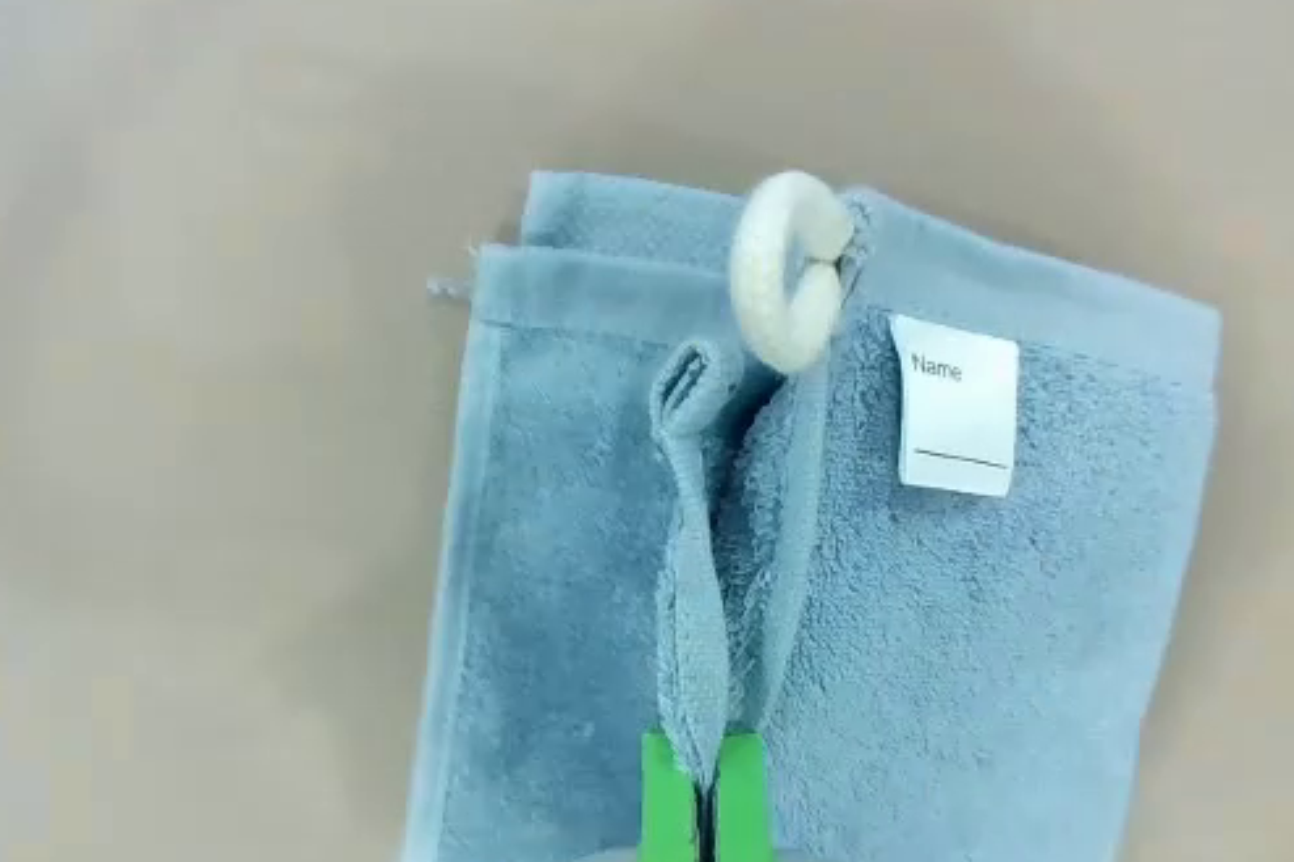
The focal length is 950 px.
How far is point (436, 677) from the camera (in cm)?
21.4
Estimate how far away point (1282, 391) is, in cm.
22.6
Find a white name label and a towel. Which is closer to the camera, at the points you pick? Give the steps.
White name label: at (954, 375), depth ≈ 20.3 cm
Towel: at (692, 548), depth ≈ 14.2 cm
Compare the depths: 14.2 < 20.3
Answer: towel
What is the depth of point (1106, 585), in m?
0.214
